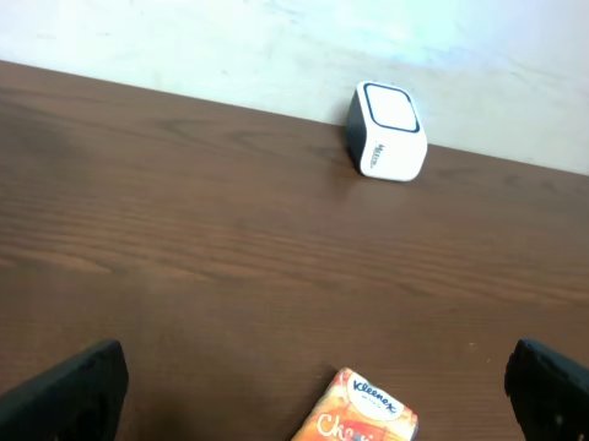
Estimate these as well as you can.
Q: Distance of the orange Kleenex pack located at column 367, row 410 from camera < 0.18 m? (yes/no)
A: No.
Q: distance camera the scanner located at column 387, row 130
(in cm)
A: It's roughly 48.2 cm from the lens.
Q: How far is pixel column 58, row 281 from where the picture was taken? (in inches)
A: Close to 11.0 in.
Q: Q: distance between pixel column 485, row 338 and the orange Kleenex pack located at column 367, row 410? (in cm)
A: The distance is about 16.3 cm.
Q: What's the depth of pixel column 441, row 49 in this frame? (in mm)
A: 567 mm, roughly.
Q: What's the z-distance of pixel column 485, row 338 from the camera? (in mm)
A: 335 mm from the camera.
